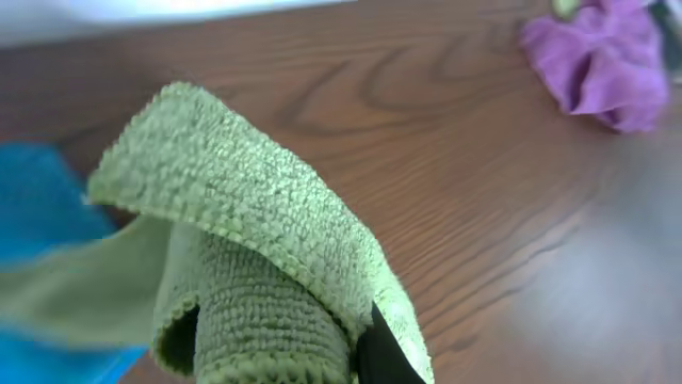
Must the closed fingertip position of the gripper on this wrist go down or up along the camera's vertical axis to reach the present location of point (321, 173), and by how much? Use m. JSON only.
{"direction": "up", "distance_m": 0.050}

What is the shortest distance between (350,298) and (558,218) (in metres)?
0.427

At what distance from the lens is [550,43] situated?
477 mm

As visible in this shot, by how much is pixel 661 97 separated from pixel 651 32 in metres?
0.165

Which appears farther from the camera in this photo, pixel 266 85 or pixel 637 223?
pixel 637 223

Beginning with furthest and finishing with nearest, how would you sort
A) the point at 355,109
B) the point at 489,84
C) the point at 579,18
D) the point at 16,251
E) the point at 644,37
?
the point at 644,37, the point at 579,18, the point at 489,84, the point at 355,109, the point at 16,251

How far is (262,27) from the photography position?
0.311 m

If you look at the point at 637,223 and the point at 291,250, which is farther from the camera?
the point at 637,223

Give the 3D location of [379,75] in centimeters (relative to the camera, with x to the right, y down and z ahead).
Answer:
(3.7, -12.1, 35.7)

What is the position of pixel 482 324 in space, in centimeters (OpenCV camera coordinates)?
(12.9, 12.3, 32.1)

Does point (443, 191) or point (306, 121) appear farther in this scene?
point (443, 191)

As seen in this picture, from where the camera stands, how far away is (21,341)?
0.594 ft

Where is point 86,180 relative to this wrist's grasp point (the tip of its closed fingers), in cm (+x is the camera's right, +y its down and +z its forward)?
(-16.2, -4.1, 12.2)

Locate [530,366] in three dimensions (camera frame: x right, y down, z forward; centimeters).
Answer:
(18.0, 16.8, 33.2)

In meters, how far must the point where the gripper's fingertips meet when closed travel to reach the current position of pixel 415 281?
0.221

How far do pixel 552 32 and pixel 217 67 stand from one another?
1.484 ft

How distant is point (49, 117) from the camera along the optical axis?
0.219 metres

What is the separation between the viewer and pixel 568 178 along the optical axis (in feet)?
1.480

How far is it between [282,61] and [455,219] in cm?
22.2

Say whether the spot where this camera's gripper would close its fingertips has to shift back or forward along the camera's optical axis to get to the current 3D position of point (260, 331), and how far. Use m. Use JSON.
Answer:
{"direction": "back", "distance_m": 0.031}

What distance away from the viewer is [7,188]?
196 millimetres

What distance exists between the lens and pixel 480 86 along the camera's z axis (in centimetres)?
42.5

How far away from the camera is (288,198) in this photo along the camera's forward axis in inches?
3.18

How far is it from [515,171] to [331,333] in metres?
0.397

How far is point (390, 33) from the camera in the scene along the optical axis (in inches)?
15.08

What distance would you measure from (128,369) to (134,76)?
0.196 meters

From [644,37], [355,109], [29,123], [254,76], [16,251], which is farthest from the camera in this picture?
[644,37]
